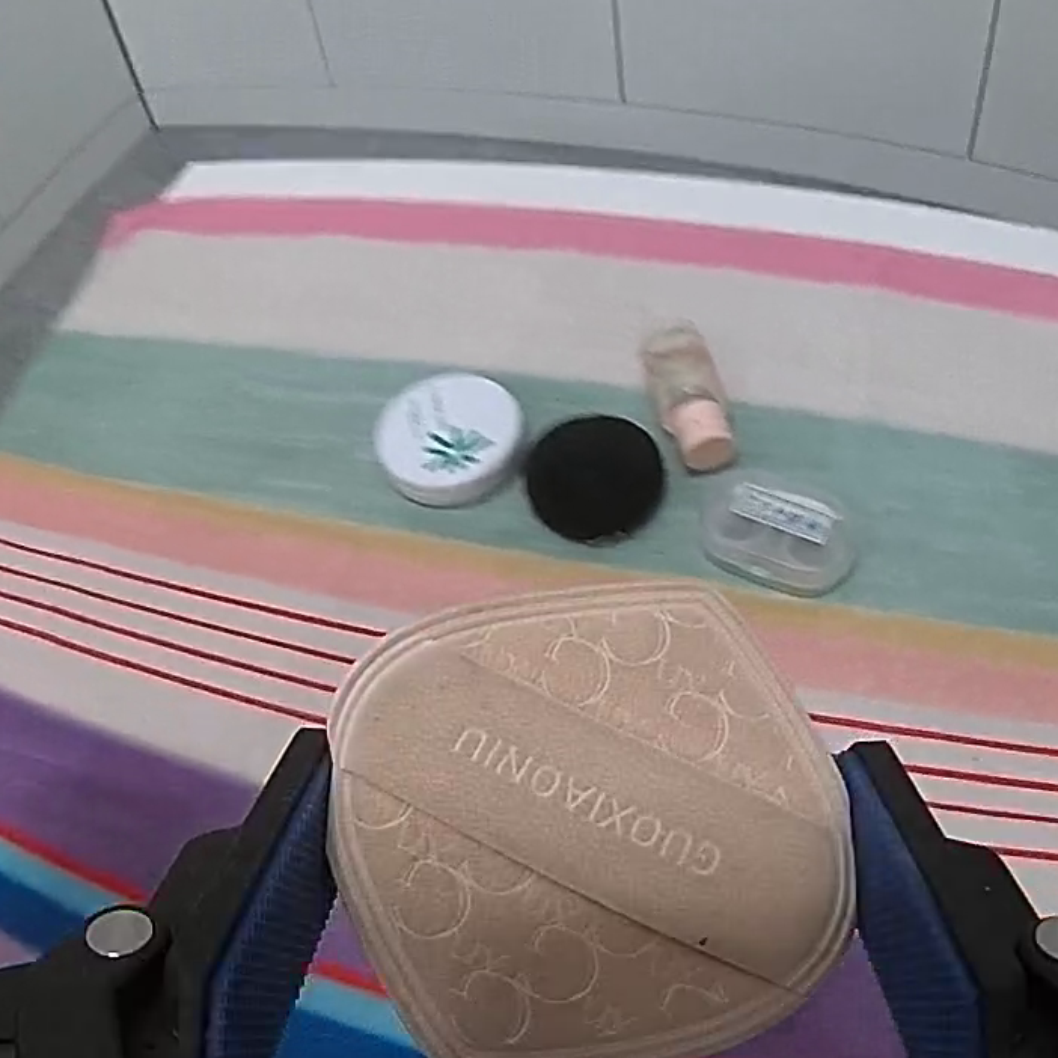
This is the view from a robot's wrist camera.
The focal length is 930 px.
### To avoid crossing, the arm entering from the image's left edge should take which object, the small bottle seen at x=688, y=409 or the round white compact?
the round white compact

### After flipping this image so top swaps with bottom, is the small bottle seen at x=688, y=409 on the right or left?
right

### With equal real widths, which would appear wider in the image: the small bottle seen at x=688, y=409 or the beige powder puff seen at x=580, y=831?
the beige powder puff

